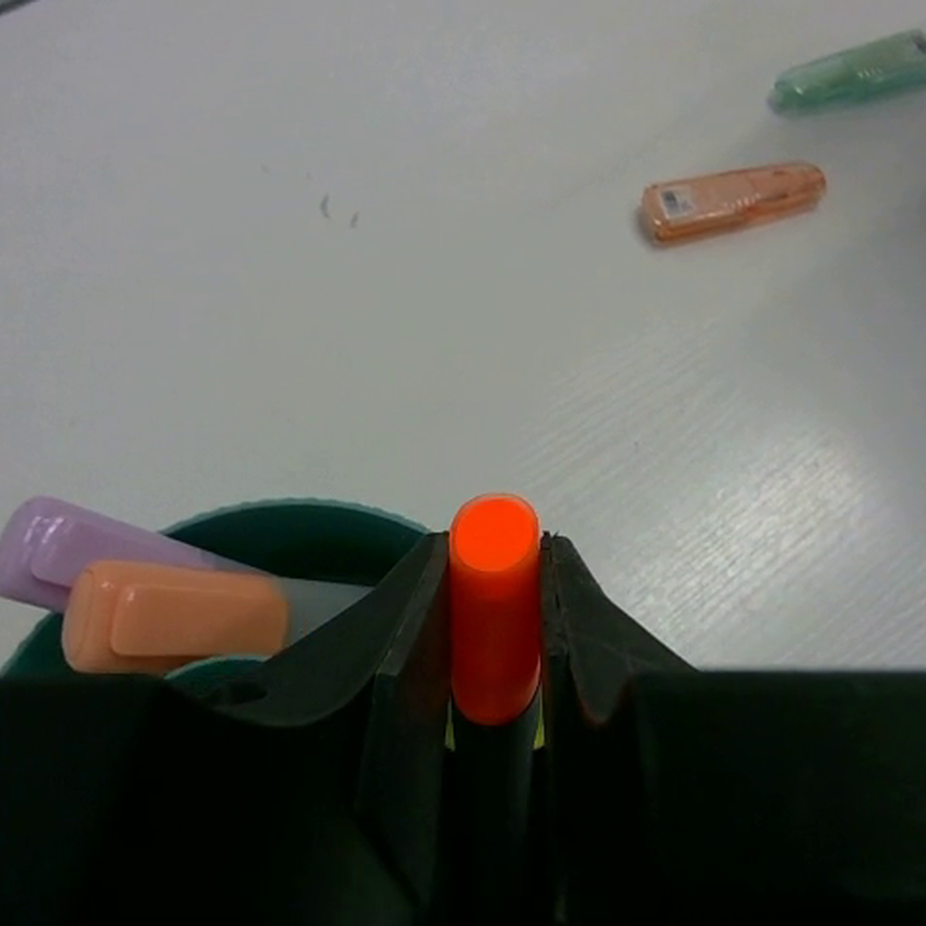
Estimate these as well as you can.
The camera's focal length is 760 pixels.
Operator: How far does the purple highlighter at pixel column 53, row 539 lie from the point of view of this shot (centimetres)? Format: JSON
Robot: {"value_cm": 16}
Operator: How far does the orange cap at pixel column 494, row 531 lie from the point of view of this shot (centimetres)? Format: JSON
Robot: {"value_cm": 13}
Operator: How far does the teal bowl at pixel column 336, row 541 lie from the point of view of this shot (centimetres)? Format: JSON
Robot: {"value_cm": 21}
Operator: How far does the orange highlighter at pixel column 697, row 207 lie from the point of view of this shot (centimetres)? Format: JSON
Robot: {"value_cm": 33}
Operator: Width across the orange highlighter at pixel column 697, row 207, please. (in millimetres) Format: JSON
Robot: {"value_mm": 25}
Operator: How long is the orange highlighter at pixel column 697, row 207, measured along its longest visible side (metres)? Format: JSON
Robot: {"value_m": 0.09}
